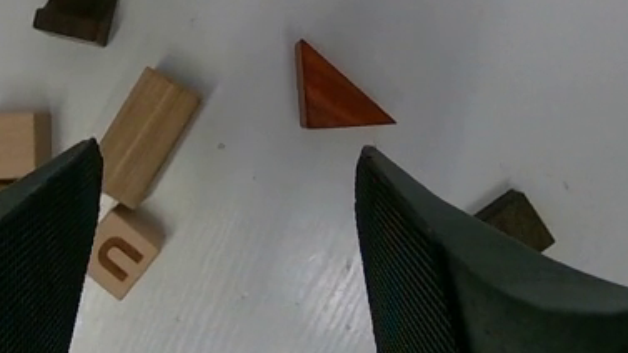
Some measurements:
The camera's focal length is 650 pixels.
If I'm looking into the lens and want the tan block @ <129, 242> moved next to the brownish-tan wooden block @ <10, 144>, do I move it to my left or right?
1) left 2) right
-> 2
If the brownish-tan wooden block @ <10, 144> and the tan block @ <129, 242> were swept rightward together in the camera's view, which of the tan block @ <129, 242> or the brownish-tan wooden block @ <10, 144> would be at the back, liable to be bumped from behind?
1) the brownish-tan wooden block 2) the tan block
-> 1
In standard image coordinates, where y grows downward, which of the brownish-tan wooden block @ <10, 144> or the tan block @ <129, 242> has the larger y value?
1) the brownish-tan wooden block 2) the tan block
-> 2
